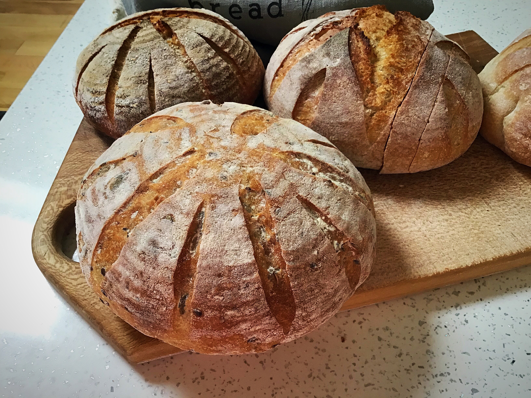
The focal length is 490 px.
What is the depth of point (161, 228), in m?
0.35
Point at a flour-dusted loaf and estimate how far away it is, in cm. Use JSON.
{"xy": [224, 228], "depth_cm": 34.7}
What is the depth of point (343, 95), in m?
0.45
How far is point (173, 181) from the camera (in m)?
0.37
